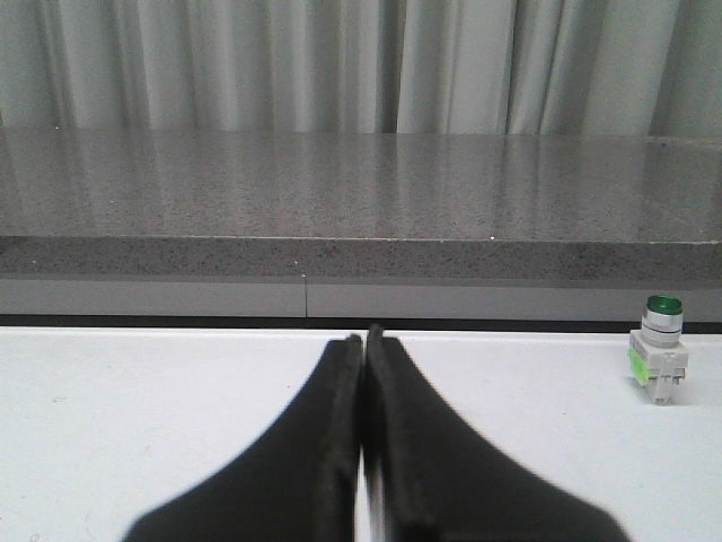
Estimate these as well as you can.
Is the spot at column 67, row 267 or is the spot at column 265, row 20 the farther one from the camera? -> The spot at column 265, row 20, I'd say.
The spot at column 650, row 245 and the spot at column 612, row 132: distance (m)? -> Somewhere around 0.724 m.
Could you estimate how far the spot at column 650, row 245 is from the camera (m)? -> Approximately 0.508 m.
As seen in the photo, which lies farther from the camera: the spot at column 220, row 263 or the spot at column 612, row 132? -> The spot at column 612, row 132.
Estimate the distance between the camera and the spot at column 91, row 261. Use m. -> It's 0.529 m away.
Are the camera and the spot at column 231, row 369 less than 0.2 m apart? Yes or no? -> No
